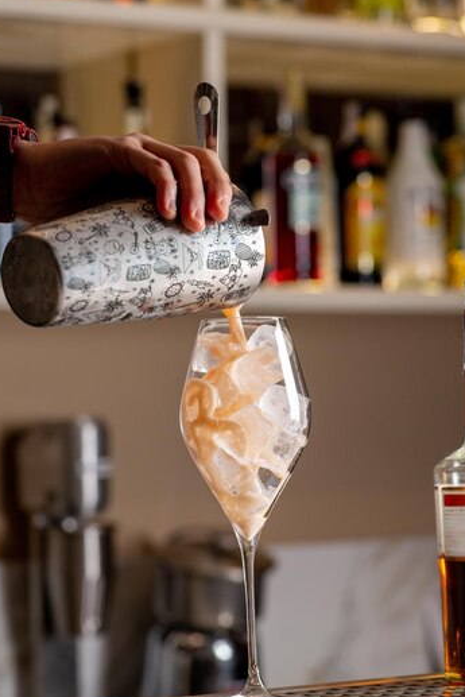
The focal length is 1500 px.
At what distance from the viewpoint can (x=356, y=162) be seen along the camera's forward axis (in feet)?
7.26

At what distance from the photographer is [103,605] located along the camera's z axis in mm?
2037

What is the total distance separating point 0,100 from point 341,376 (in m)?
0.68

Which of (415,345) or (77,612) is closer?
(77,612)

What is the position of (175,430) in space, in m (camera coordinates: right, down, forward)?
(-0.08, 0.12, 2.23)

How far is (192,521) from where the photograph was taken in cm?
223

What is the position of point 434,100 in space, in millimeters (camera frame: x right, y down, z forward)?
(329, -404, 2437)

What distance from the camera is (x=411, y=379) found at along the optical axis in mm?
2424

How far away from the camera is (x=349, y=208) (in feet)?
7.16

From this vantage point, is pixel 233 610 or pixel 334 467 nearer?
pixel 233 610

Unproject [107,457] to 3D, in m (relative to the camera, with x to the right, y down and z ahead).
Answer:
(-0.17, 0.15, 2.04)

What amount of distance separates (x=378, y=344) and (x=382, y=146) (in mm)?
318

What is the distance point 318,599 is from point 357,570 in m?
0.08

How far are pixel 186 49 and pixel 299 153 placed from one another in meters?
0.25

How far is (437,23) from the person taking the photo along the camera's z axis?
218cm

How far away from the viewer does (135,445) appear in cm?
221

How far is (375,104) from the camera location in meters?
2.39

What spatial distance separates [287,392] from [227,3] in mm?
1316

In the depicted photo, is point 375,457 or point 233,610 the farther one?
point 375,457

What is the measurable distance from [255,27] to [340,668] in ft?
3.19

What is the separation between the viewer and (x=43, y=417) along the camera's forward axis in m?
2.14
